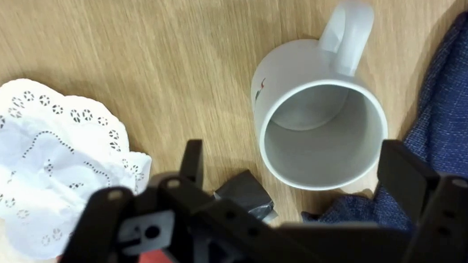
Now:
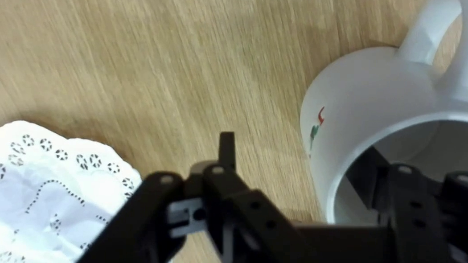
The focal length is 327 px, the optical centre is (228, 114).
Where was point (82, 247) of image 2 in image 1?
[71, 187]
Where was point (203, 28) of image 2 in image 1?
[182, 14]
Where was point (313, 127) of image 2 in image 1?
[257, 92]
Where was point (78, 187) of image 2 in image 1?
[69, 137]
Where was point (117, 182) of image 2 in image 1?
[104, 133]
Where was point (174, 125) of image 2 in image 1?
[153, 89]
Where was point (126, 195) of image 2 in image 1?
[110, 144]
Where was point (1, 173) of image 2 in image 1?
[1, 123]
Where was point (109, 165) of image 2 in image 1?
[99, 118]
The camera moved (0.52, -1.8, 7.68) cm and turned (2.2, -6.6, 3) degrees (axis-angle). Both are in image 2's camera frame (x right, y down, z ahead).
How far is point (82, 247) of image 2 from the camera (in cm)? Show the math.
In image 1: (71, 187)
Lens distortion: small
Corrected for the turn = (71, 187) rotated by (-2.2, 6.6, -3) degrees = (118, 204)
Shift in y = 204 - 247 = -43 px
Pixels from centre = 204 - 114 = 90 px
Depth = (focal length · move down - pixels from centre · move ahead) / shift = (327 · (-1.8) - 90 · 7.68) / (-43) = (-588.6 - 691.2) / (-43) = -1279.8 / (-43) = 29.8 cm
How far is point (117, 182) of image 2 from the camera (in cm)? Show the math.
In image 1: (104, 133)
Lens distortion: small
Corrected for the turn = (104, 133) rotated by (-2.2, 6.6, -3) degrees = (147, 150)
Shift in y = 150 - 182 = -32 px
Pixels from centre = 150 - 114 = 36 px
Depth = (focal length · move down - pixels from centre · move ahead) / shift = (327 · (-1.8) - 36 · 7.68) / (-32) = (-588.6 - 276.48) / (-32) = -865.08 / (-32) = 27.0 cm
